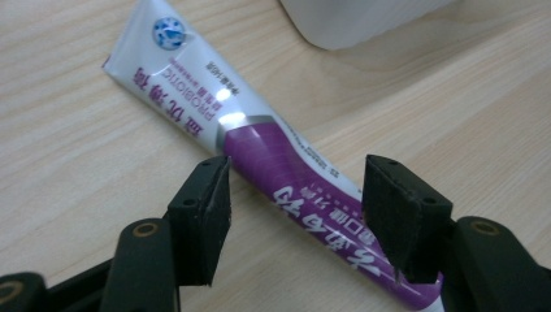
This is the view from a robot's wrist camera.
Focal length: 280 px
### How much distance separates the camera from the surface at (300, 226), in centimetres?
12.4 centimetres

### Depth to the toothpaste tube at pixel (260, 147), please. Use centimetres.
11.5 centimetres

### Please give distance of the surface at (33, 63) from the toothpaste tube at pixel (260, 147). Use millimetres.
108 millimetres

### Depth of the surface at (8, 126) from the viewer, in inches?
4.6 inches

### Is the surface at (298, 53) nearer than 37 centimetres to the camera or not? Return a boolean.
True

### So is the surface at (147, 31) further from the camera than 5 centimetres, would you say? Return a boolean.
True

